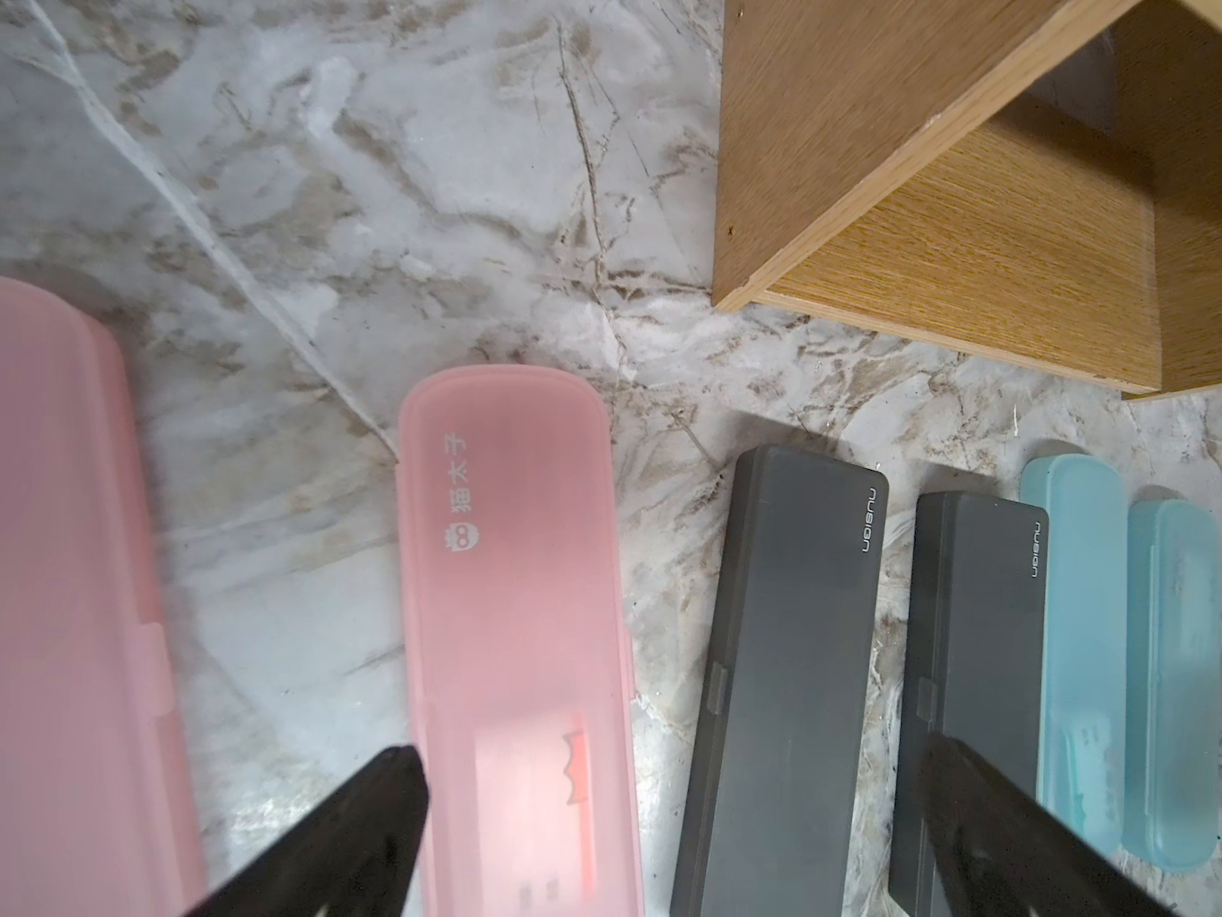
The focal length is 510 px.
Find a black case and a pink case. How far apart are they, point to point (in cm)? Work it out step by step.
Black case: pixel (780, 720), depth ≈ 20.9 cm
Pink case: pixel (505, 485), depth ≈ 18.2 cm
Gap across the image ≈ 13.7 cm
Depth gap = 20.9 - 18.2 = 2.7 cm
Straight-line distance = sqrt(gap across the image^2 + depth gap^2) = sqrt(13.7^2 + 2.7^2) = 14.0 cm
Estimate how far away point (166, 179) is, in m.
0.166
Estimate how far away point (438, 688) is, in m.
0.171
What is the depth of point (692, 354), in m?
0.232
